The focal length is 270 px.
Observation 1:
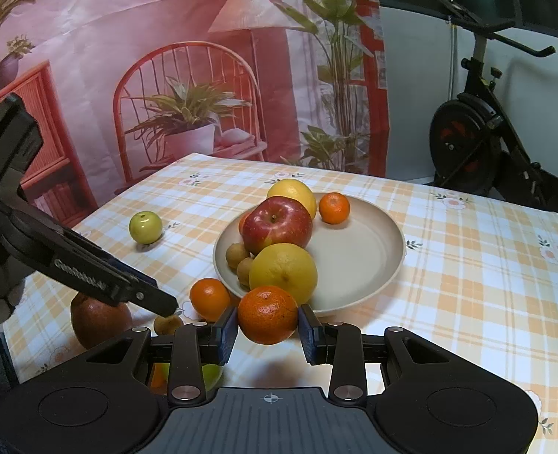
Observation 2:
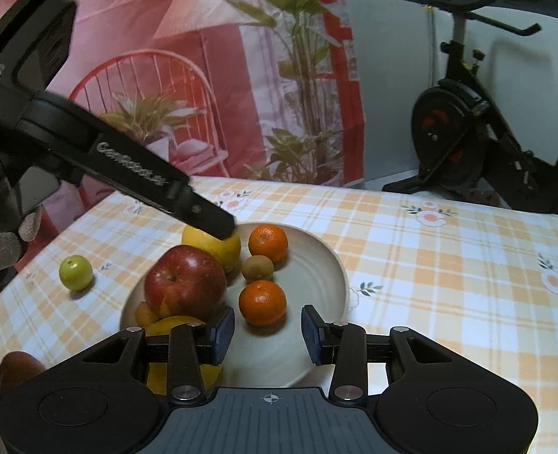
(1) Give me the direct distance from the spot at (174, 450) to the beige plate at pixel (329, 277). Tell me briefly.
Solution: Estimated: 0.203 metres.
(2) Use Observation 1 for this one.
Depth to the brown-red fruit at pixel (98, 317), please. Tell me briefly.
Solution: It's about 0.186 metres away.
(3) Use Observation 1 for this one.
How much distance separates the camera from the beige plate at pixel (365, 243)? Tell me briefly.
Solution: Roughly 0.294 metres.
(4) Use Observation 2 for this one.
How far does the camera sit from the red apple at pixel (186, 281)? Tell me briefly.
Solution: Estimated at 0.187 metres.
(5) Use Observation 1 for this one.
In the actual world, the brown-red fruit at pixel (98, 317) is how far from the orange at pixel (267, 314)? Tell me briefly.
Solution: About 0.159 metres.
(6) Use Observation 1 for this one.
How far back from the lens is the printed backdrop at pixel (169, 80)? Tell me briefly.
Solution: Roughly 0.609 metres.
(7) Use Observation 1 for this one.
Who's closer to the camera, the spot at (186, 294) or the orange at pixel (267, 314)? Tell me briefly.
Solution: It's the orange at pixel (267, 314).
